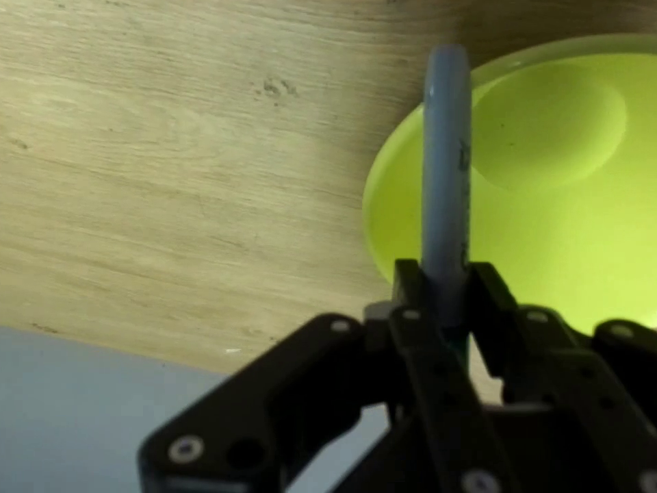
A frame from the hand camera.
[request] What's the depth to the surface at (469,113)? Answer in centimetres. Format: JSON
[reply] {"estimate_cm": 15.2}
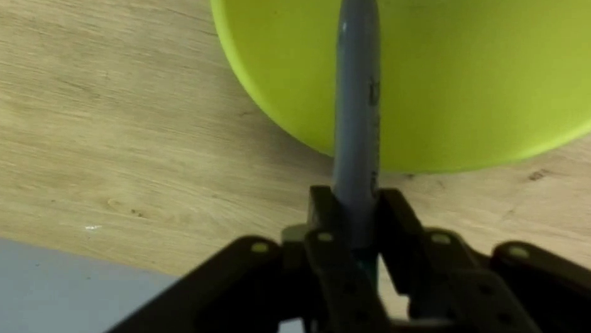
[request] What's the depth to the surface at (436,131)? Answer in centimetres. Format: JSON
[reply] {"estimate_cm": 22.7}
